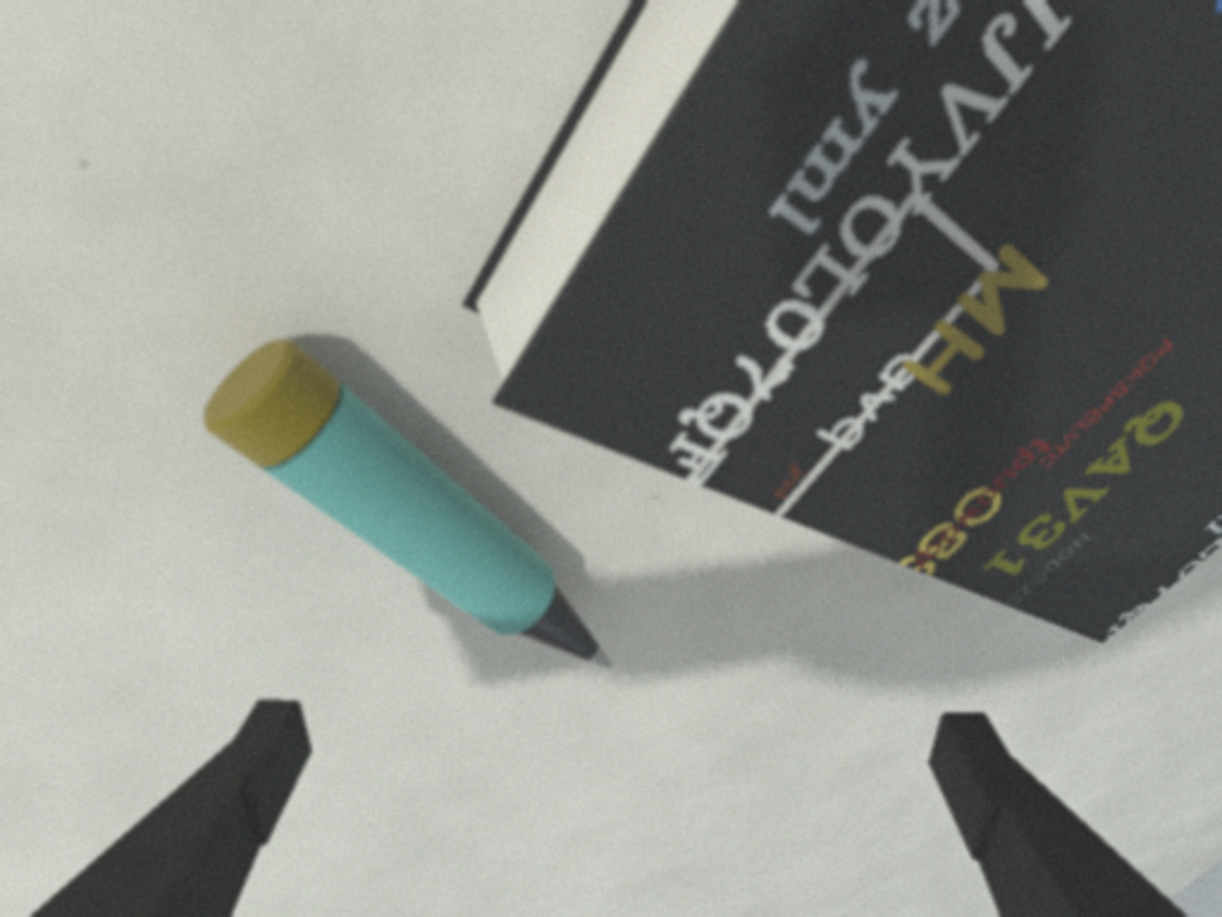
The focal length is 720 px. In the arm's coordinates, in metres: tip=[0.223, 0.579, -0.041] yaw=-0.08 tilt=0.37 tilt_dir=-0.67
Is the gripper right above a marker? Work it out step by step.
Marker: at (390, 495)
Going straight down, the gripper lands at: (543, 511)
Gap right in the image ≈ -0.028 m
Gap up in the image ≈ 0.026 m
Image right, in the arm's axes = (cos(yaw), sin(yaw)) = (cos(-0.08), sin(-0.08)) = (0.997, -0.080)
Image up, in the arm's axes = (-sin(yaw), cos(yaw)) = (0.080, 0.997)
Move = gap right × image right + gap up × image up = -0.028 × (0.997, -0.080) + 0.026 × (0.080, 0.997) = (-0.026, 0.028) m
Goal = tip + move = (0.223, 0.579) + (-0.026, 0.028) = (0.197, 0.607) m
Distance to move = √((-0.026)² + 0.028²) = 0.038 m
Lined up (within 0.02 m)? 0.038 ≥ 0.02, so no
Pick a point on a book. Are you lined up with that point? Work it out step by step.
Book: at (896, 280)
Going straight down, the gripper lands at: (543, 511)
Gap right in the image ≈ 0.049 m
Gap up in the image ≈ 0.060 m
Image right, in the arm's axes = (cos(yaw), sin(yaw)) = (cos(-0.08), sin(-0.08)) = (0.997, -0.080)
Image up, in the arm's axes = (-sin(yaw), cos(yaw)) = (0.080, 0.997)
Move = gap right × image right + gap up × image up = 0.049 × (0.997, -0.080) + 0.060 × (0.080, 0.997) = (0.054, 0.056) m
Goal = tip + move = (0.223, 0.579) + (0.054, 0.056) = (0.277, 0.635) m
Distance to move = √(0.054² + 0.056²) = 0.078 m
Lined up (within 0.02 m)? 0.078 ≥ 0.02, so no
